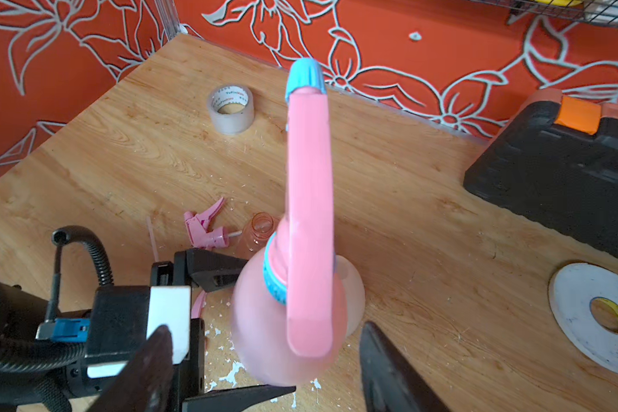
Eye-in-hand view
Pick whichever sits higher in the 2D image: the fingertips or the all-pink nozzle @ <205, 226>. the all-pink nozzle @ <205, 226>
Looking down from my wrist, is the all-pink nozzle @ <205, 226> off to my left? yep
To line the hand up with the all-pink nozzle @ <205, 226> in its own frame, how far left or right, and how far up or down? left 10 centimeters and down 19 centimeters
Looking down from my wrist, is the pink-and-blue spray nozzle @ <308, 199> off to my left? nope
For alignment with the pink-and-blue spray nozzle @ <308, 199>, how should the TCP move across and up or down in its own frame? right 1 centimeter, up 4 centimeters
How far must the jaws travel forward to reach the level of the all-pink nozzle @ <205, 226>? 32 centimeters
